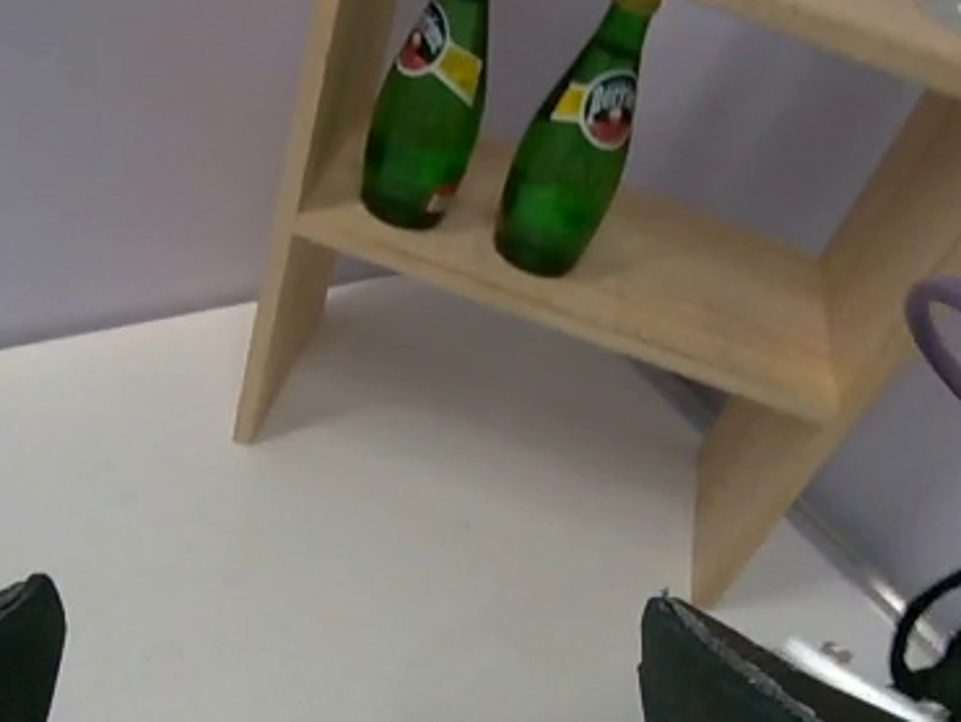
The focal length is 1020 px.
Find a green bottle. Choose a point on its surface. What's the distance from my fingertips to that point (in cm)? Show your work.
Where the fingertips would meet: at (347, 613), depth: about 14.9 cm
Green bottle: at (575, 149), depth: about 60.4 cm
Forward = object depth - fingertip depth = 60.4 - 14.9 = 45.5 cm
Right of the fingertips: about 11.7 cm
Down from the fingertips: about -22.2 cm
Total distance = sqrt(forward^2 + right^2 + down^2) = sqrt(45.5^2 + 11.7^2 + (-22.2)^2) = 52.0 cm
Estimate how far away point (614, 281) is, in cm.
68.8
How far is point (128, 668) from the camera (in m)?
0.646
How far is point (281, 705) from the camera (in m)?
0.656
